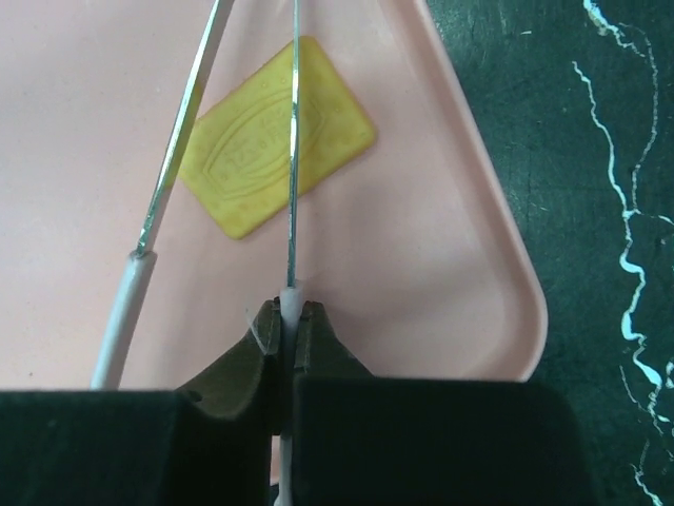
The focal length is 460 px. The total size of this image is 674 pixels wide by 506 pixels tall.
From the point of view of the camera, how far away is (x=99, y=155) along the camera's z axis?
144mm

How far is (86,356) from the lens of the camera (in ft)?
0.549

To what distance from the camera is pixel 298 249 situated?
0.148 metres

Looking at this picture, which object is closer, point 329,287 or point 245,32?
point 245,32

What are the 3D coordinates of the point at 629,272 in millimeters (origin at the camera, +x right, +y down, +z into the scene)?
(92, 6, 147)

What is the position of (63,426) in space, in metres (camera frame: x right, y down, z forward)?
(-0.019, 0.012, 0.031)

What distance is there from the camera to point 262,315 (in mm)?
128

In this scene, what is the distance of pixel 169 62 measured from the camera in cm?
13.4

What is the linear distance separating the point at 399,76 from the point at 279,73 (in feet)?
0.112

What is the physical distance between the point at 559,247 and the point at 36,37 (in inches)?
6.85

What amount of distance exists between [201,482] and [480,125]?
0.123m

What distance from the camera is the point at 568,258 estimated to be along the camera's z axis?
0.147 meters

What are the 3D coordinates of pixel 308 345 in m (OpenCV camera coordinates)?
(-0.007, 0.020, 0.101)

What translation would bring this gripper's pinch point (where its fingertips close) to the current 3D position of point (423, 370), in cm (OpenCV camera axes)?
(4.4, 2.1, 1.0)

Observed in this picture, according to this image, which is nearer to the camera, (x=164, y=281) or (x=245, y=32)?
(x=245, y=32)

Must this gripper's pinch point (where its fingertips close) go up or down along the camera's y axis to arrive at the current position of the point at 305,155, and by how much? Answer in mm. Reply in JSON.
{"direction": "up", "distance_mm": 48}

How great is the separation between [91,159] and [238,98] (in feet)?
0.181

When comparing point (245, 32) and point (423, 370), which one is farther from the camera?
point (423, 370)

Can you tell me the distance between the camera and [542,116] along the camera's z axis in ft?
0.443

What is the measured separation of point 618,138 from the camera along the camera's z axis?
0.136 m

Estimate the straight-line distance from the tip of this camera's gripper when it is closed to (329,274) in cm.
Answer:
1.7

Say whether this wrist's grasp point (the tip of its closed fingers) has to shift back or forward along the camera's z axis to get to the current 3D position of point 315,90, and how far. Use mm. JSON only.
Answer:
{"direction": "back", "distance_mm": 20}

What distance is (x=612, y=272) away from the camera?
0.484 ft

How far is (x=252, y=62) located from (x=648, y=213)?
5.00 inches

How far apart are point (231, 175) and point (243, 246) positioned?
0.082 feet
